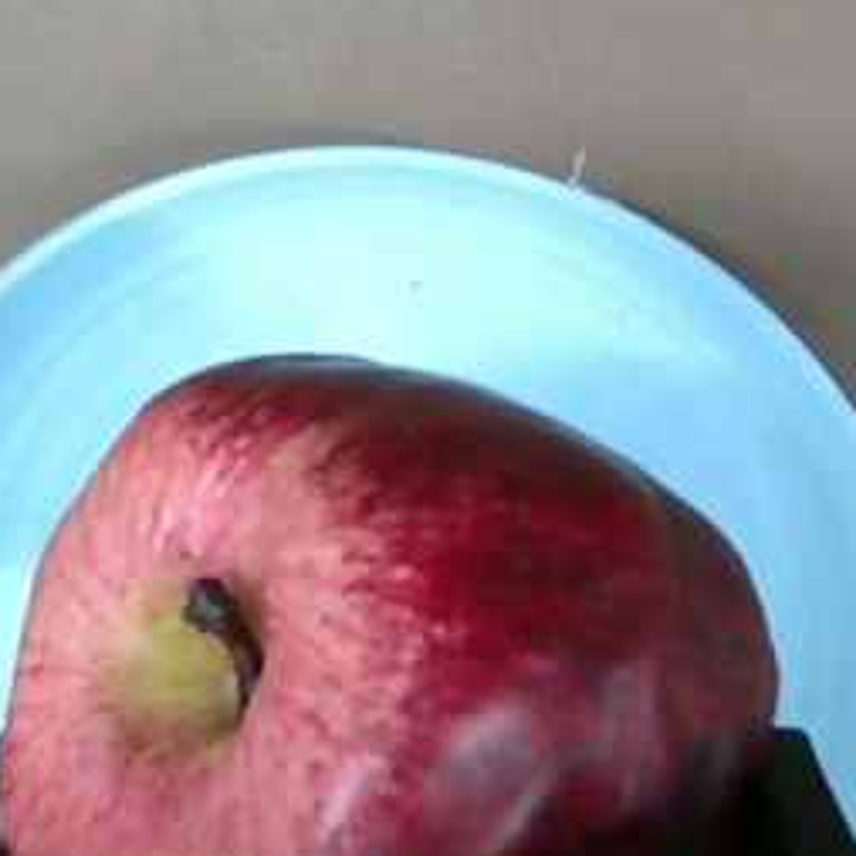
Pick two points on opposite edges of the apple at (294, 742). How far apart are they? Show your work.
Real size ≈ 7.0 cm
Endpoints: (16, 684), (731, 834)
Size in the image = √((731 − 16)² + (834 − 684)²) = 731 px
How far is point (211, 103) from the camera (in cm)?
24.0
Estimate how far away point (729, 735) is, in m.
0.125
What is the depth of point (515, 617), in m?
0.112
